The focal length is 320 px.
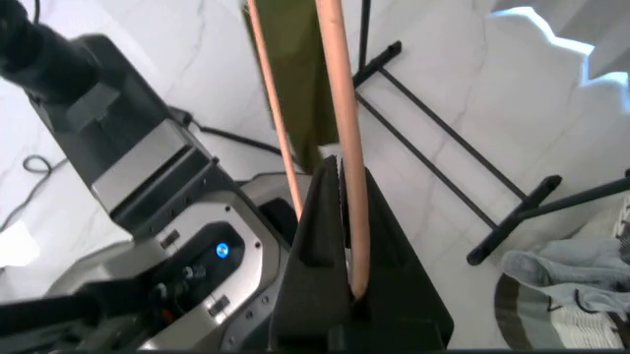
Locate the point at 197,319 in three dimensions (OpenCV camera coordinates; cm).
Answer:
(-12.9, 16.0, 35.8)

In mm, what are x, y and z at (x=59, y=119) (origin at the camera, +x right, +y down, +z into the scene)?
(-357, -83, 447)

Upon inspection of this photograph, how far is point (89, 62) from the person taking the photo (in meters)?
0.444

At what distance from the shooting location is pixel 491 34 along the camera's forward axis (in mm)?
1211

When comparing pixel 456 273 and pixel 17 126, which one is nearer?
pixel 456 273

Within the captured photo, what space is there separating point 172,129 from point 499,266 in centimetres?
101.2

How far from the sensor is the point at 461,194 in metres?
1.056

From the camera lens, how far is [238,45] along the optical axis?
4.271ft

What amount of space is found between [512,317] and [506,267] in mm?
253

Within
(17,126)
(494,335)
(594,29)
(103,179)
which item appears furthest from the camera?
(17,126)

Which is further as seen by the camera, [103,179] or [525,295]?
[525,295]

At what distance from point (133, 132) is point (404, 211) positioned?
2.808 feet

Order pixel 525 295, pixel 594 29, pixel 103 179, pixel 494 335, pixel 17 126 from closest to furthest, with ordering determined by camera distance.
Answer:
1. pixel 103 179
2. pixel 525 295
3. pixel 494 335
4. pixel 594 29
5. pixel 17 126

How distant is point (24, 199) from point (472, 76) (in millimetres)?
1726

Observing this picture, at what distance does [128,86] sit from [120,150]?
0.098m

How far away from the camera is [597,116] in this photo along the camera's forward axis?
1.084 meters

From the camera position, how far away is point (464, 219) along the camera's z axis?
103.7cm

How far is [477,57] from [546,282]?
2.955 feet

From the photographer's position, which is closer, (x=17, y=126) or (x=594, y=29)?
(x=594, y=29)

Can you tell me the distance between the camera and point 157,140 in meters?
0.427

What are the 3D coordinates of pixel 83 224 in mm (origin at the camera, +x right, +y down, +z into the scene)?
(-807, 166, 1116)

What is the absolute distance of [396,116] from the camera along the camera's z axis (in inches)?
45.64

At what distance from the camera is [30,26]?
0.363m
